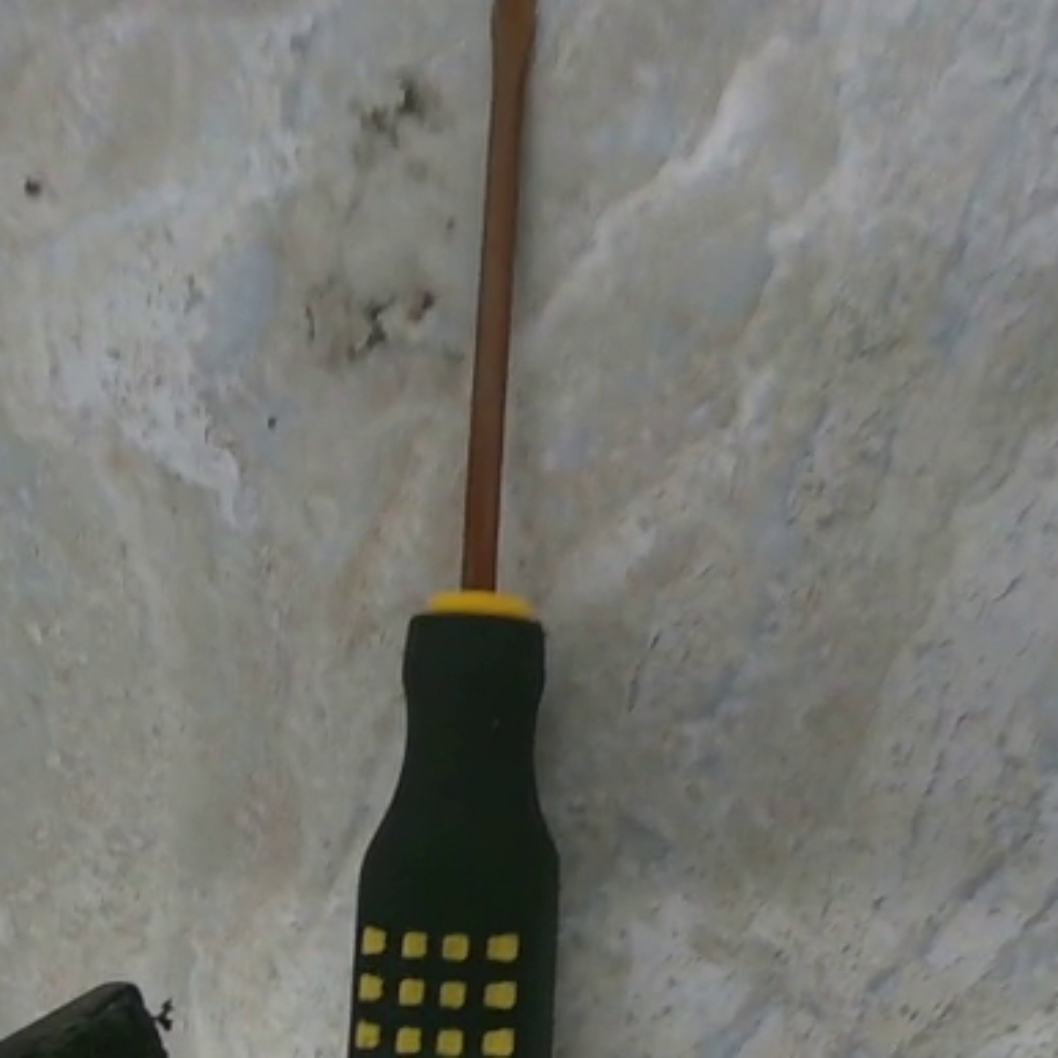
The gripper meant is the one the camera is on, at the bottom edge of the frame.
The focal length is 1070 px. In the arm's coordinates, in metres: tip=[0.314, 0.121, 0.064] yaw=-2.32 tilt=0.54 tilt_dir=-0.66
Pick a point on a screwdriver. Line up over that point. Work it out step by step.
Screwdriver: at (460, 878)
Spot straight below the gripper: (693, 928)
Error right in the image ≈ -0.027 m
Error up in the image ≈ 0.009 m
Image right, in the arm's axes = (cos(yaw), sin(yaw)) = (cos(-2.32), sin(-2.32)) = (-0.681, -0.732)
Image up, in the arm's axes = (-sin(yaw), cos(yaw)) = (0.732, -0.681)
Move = error right × image right + error up × image up = -0.027 × (-0.681, -0.732) + 0.009 × (0.732, -0.681) = (0.025, 0.014) m
Goal = tip + move = (0.314, 0.121) + (0.025, 0.014) = (0.339, 0.135) m
Length of the move = √(0.025² + 0.014²) = 0.029 m
Lined up already (within 0.02 m)? 0.029 ≥ 0.02, so no
